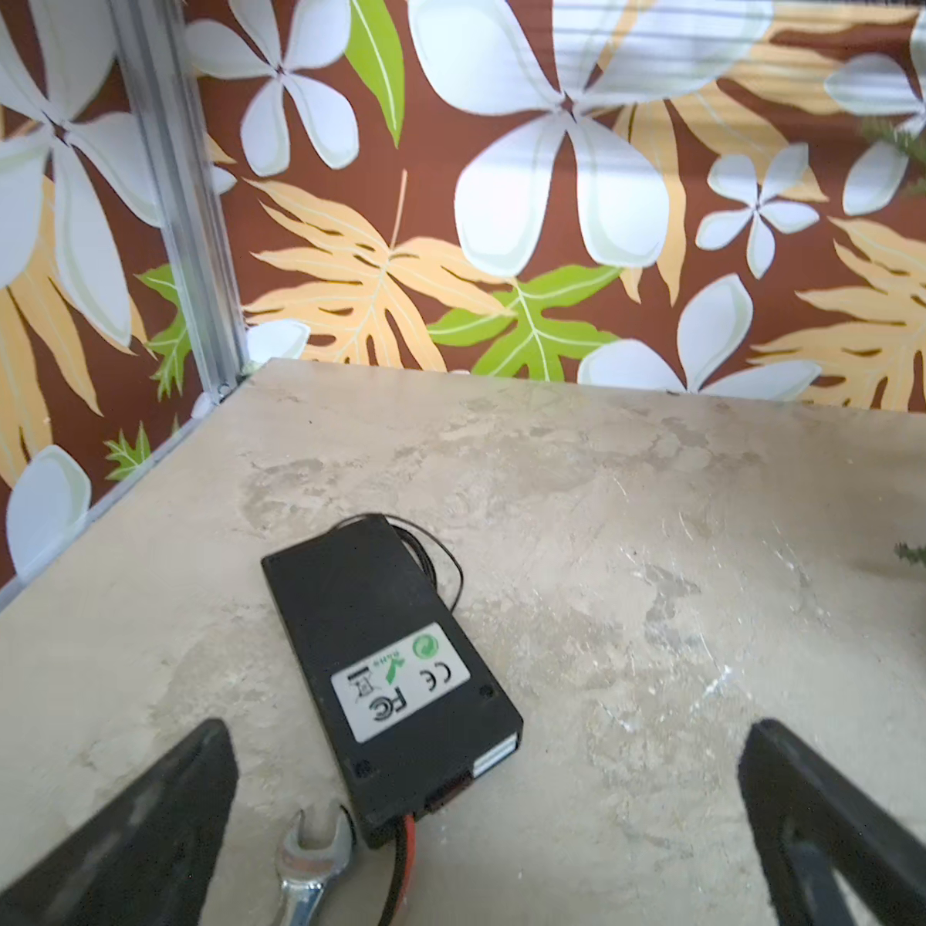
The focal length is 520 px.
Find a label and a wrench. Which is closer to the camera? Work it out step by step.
Label: pixel (401, 684), depth ~ 21.4 cm
Wrench: pixel (312, 860), depth ~ 17.8 cm
Comparison: 17.8 < 21.4
Closer: wrench
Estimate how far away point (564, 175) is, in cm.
43.5
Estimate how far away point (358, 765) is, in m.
0.188
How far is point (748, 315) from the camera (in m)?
0.479
